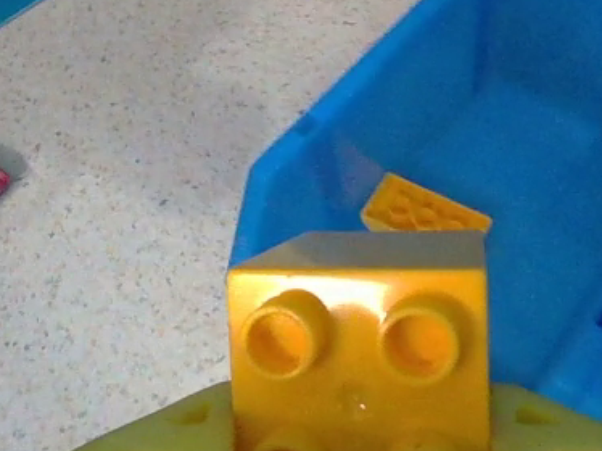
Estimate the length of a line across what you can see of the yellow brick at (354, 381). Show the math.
True span ~ 3.1 cm
Opposite edges: (231, 383), (489, 380)
Span in pixels = sqrt((489 - 231)**2 + (383 - 380)**2) = 258 px
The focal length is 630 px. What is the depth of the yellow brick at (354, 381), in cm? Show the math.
Depth = focal length * true span / span in pixels = 630 * 3.1 / 258 = 7.6 cm
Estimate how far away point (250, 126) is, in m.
0.415
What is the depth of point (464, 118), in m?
0.402
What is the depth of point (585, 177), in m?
0.374
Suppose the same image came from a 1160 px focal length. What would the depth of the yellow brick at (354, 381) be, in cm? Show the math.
Depth = focal length * true span / span in pixels = 1160 * 3.1 / 258 = 13.9 cm
